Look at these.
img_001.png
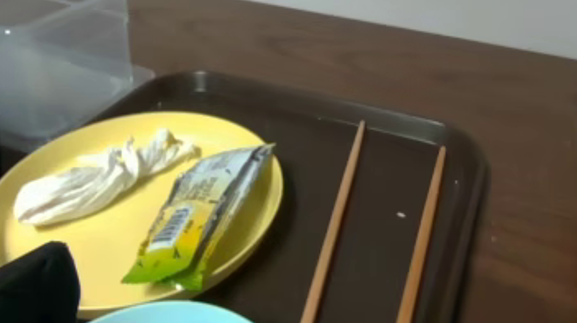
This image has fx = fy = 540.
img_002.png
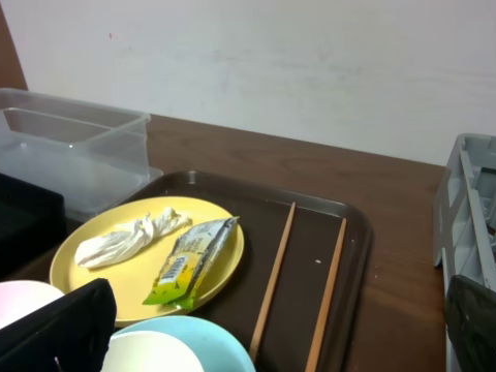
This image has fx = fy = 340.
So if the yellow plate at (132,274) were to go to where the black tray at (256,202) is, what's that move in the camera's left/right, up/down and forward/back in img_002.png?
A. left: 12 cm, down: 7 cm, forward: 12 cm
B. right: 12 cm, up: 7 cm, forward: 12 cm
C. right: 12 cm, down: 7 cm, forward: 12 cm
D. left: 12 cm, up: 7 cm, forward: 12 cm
B.
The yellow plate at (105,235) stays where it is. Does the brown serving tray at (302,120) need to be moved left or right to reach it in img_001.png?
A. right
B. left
B.
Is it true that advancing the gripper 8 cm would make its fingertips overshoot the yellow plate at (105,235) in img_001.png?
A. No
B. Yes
A.
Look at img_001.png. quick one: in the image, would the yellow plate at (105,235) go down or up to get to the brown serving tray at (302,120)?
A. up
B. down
A.
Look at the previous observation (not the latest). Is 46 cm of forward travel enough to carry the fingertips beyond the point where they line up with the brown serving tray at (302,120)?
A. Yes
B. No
A.
